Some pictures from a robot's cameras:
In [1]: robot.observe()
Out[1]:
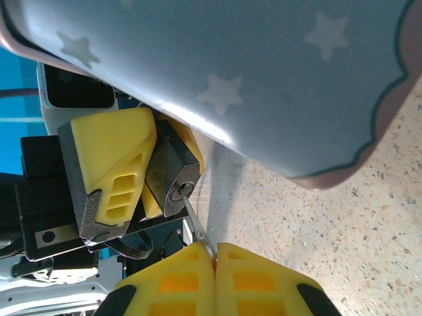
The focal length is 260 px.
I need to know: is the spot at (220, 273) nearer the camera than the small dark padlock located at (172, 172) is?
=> Yes.
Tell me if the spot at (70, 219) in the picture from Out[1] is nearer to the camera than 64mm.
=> No.
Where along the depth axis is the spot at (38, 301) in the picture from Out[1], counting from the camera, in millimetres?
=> 362mm.
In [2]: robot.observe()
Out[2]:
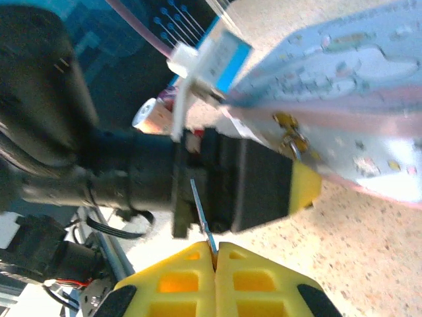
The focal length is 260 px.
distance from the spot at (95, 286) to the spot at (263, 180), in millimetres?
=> 378mm.
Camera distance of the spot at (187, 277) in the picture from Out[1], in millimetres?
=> 72mm.
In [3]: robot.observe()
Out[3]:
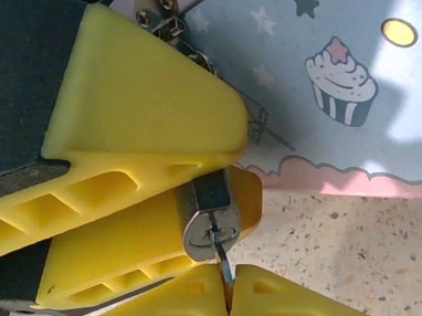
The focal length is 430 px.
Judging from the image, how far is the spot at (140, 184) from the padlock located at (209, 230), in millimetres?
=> 21mm.
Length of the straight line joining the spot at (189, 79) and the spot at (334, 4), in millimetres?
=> 31mm.
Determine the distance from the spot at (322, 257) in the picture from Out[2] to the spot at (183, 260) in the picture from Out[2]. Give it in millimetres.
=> 164mm.
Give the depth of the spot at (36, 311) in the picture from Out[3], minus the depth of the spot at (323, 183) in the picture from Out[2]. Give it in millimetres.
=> -115mm.
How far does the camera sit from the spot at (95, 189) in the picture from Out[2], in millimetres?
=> 162mm.
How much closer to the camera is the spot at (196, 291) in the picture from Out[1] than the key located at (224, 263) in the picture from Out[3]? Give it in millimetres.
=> 30mm.
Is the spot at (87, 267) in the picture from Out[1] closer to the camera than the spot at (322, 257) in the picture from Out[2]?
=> No.
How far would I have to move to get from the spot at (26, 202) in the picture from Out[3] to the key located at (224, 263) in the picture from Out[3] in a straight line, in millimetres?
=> 41mm.
